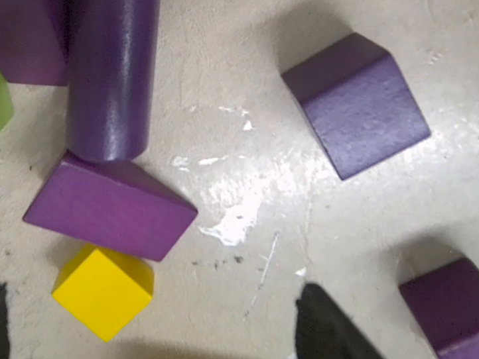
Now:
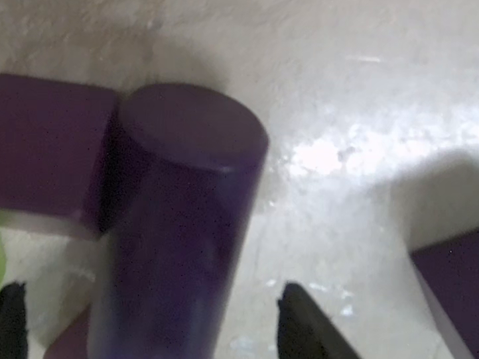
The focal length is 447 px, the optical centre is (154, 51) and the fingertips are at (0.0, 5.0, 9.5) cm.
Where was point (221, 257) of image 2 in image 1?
[142, 34]
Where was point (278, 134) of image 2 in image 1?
out of view
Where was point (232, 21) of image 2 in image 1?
out of view
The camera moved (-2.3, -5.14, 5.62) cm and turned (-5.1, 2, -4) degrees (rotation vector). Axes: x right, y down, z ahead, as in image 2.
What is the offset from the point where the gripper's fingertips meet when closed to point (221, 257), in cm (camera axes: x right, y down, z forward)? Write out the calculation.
In image 1: (142, 34)
Lens distortion: small
Corrected for the turn = (142, 34) rotated by (5.1, -2, 4) degrees = (129, -7)
Parallax in y = -7 - 257 = -264 px
Pixels from centre = -7 - 51 = -58 px
Depth = (focal length · move down - pixels from centre · move ahead) / parallax = (447 · (-5.14) - (-58) · 5.62) / (-264) = (-2297.58 - (-325.96)) / (-264) = -1971.62 / (-264) = 7.5 cm
Right of the camera ≈ 1.1 cm
Down from the camera ≈ 3.2 cm
From the fingertips = (right, down, depth) - fingertips = (1.1, 3.2, 7.5) - (0.0, 5.0, 9.5) = (1.1, -1.8, -2.0) cm
Is that point where the fingertips would close? no
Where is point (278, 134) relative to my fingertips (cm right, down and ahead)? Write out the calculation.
In image 1: out of view, so can't triangulate
Depth by eye ≈ 10.5 cm
Right of the camera ≈ 2.9 cm
Down from the camera ≈ 1.8 cm
From the fingertips = (right, down, depth) - fingertips = (2.9, 1.8, 10.5) - (0.0, 5.0, 9.5) = (2.9, -3.2, 1.0) cm
Is that point where the fingertips would close? no
